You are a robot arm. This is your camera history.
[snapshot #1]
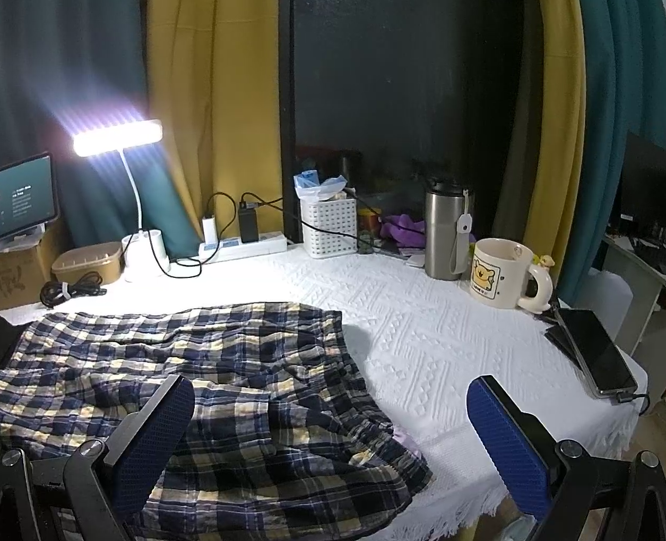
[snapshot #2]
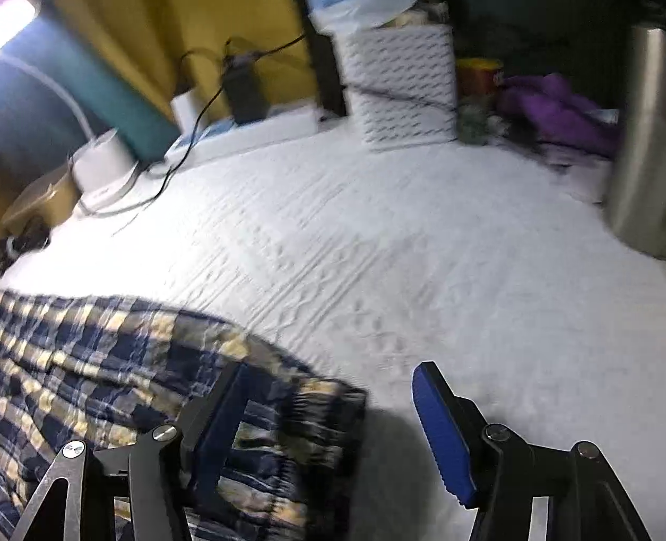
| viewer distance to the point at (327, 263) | 20.6 cm |
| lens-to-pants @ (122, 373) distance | 15.0 cm |
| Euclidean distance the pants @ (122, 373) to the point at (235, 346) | 7.4 cm |
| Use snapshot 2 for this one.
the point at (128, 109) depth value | 30.8 cm |
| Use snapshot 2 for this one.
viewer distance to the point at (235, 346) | 15.0 cm |
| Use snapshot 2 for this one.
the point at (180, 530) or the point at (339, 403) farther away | The point at (339, 403) |
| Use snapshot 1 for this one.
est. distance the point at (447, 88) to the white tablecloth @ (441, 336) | 61.3 cm |
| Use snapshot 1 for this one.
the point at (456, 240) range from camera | 49.5 cm |
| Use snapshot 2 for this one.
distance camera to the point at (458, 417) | 7.8 cm |
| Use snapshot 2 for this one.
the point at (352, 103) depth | 27.8 cm |
